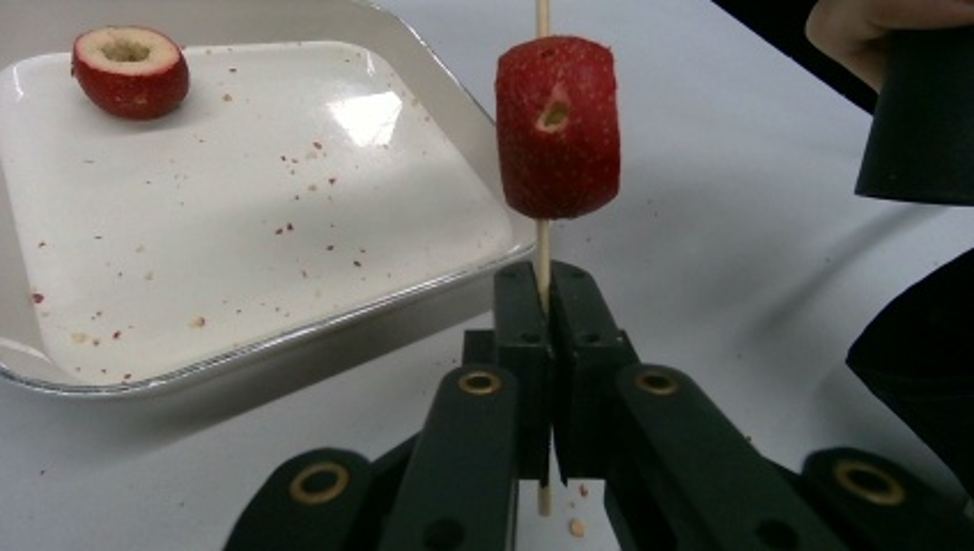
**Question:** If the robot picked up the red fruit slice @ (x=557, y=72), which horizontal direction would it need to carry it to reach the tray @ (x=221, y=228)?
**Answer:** left

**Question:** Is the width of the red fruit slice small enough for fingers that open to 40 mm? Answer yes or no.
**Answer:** Yes

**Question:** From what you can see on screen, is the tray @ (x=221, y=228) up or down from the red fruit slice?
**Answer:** down

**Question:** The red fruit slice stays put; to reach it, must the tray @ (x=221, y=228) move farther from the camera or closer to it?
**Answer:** closer

